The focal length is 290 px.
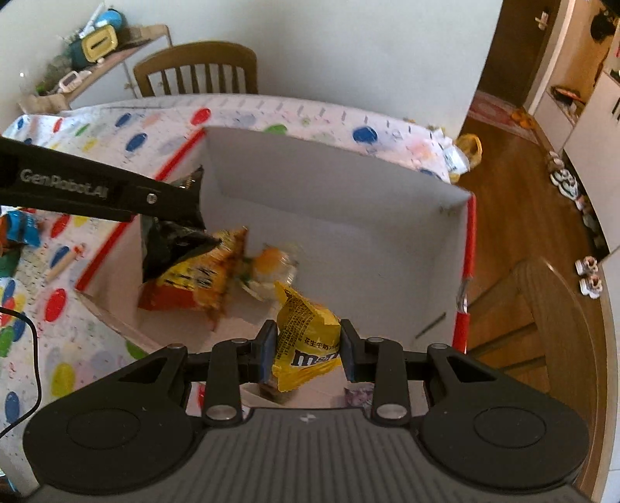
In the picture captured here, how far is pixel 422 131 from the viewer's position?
431 mm

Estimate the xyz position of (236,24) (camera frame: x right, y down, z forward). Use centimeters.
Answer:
(-27.4, -90.9, 82.5)

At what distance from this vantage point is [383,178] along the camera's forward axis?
0.249 metres

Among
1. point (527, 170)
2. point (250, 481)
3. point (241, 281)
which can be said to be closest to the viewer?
point (250, 481)

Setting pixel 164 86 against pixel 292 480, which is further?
pixel 164 86

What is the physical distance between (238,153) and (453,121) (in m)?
1.089

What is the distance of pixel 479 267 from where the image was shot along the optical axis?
3.807 feet

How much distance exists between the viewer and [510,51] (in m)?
1.507

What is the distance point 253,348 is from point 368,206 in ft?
0.726

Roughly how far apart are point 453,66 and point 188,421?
1.194 metres

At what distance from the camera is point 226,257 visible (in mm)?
248

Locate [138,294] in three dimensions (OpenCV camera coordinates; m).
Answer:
(-0.167, 0.035, 0.251)

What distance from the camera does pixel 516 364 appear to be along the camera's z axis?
33.9cm

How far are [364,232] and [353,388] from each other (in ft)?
0.542

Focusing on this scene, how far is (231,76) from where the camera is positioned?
0.722 metres

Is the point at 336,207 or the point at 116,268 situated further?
the point at 336,207

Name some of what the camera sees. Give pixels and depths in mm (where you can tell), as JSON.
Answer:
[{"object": "wooden stick", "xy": [62, 263], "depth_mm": 297}, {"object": "blue packet", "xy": [23, 228]}, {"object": "yellow packet", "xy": [306, 337], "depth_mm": 126}, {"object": "open red-edged box", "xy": [349, 186], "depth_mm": 272}]

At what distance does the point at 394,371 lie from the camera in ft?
0.243
